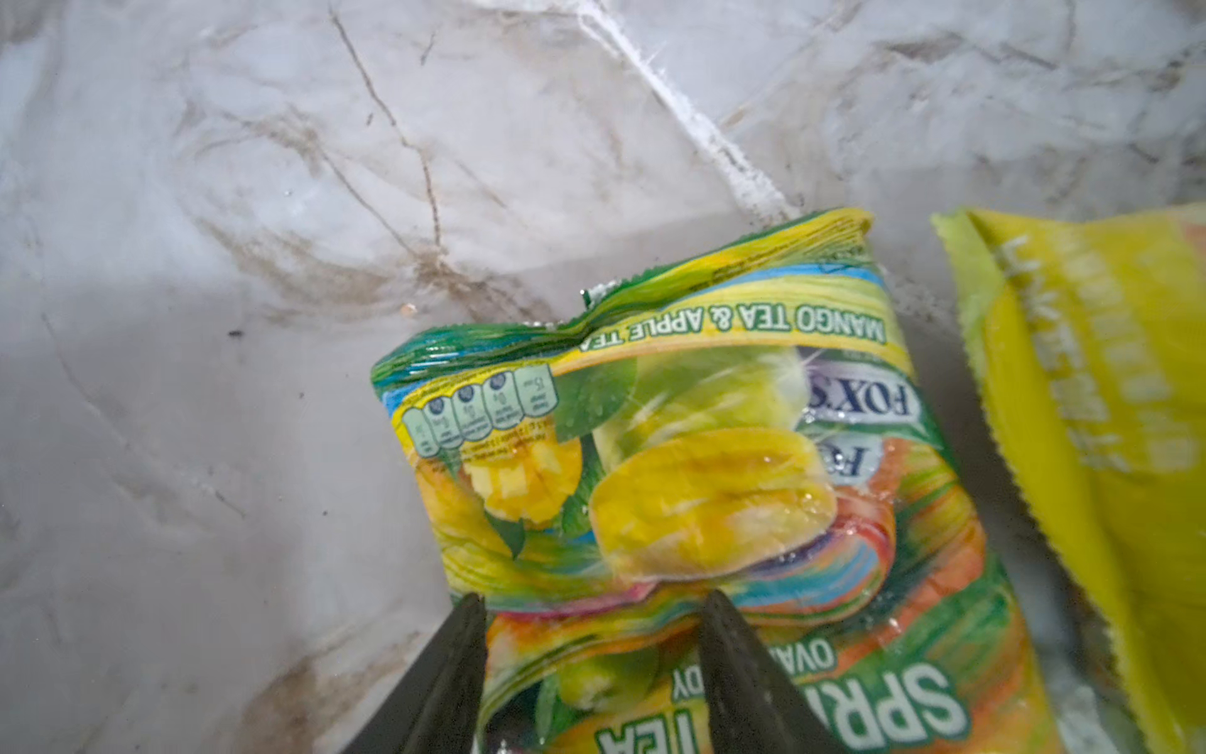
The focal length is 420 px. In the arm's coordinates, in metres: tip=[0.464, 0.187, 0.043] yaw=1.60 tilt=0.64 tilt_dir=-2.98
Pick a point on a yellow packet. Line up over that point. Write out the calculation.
Yellow packet: at (1082, 302)
Going straight down, the gripper lands at: (596, 616)
Gap right in the picture ≈ 0.096 m
Gap up in the picture ≈ 0.061 m
Picture right, in the arm's axes = (cos(yaw), sin(yaw)) = (cos(1.60), sin(1.60)) = (-0.029, 1.000)
Picture up, in the arm's axes = (-sin(yaw), cos(yaw)) = (-1.000, -0.029)
Move = gap right * picture right + gap up * picture up = 0.096 * (-0.029, 1.000) + 0.061 * (-1.000, -0.029) = (-0.064, 0.094) m
Goal = tip + move = (0.464, 0.187) + (-0.064, 0.094) = (0.400, 0.281) m
Length of the move = sqrt((-0.064)^2 + 0.094^2) = 0.114 m
Lined up to begin with (within 0.02 m)? 0.114 >= 0.02, so no
